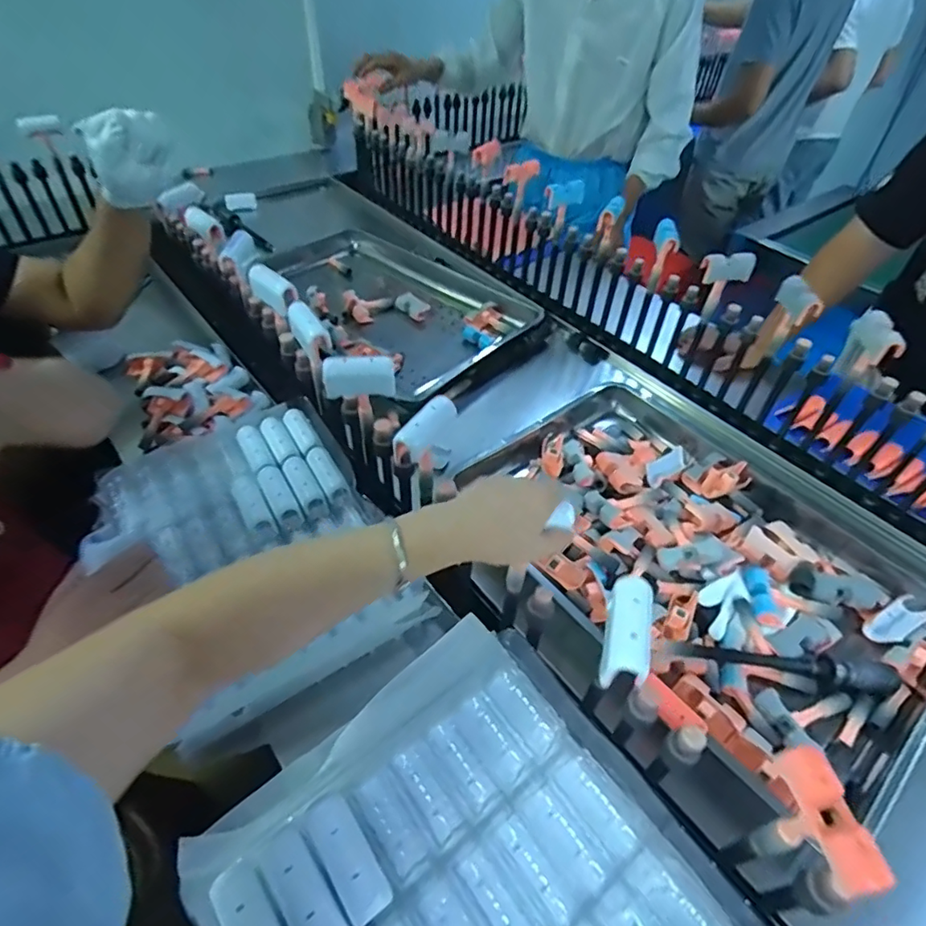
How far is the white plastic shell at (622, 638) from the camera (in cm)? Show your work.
Edges: (622, 575), (609, 687)
Actual size: about 8.3 cm
Size in pixels = sqrt((622 - 609)^2 + (687 - 575)^2) = 113 px
Focal length: about 550 px
Distance from the camera = focal length * actual size / size in pixels = 550 * 8.3 / 113 = 40.4 cm
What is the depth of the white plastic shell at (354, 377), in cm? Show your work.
Edges: (322, 378), (395, 375)
Actual size: about 8.1 cm
Size in pixels = sqrt((395 - 322)^2 + (378 - 375)^2) = 73 px
Distance from the camera = focal length * actual size / size in pixels = 550 * 8.1 / 73 = 61.0 cm
